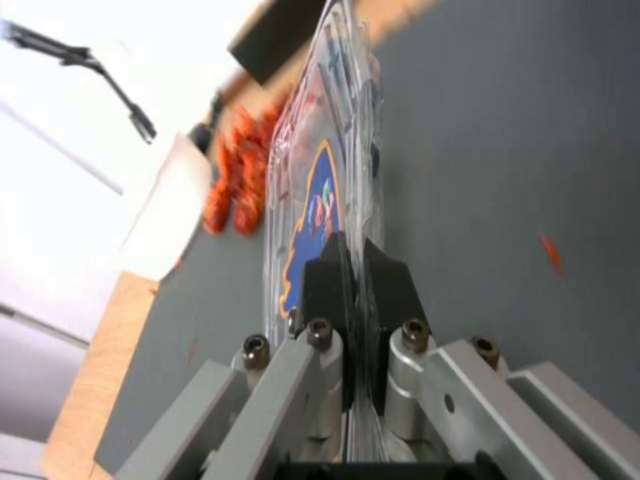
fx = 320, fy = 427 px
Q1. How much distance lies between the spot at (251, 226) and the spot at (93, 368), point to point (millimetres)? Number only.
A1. 501

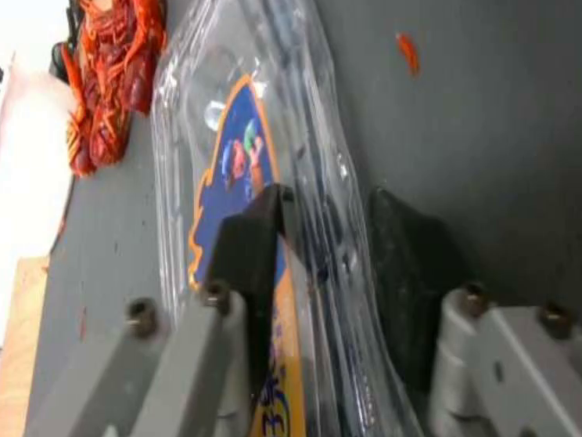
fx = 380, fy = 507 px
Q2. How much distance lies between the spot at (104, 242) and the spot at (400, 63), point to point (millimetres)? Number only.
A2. 318

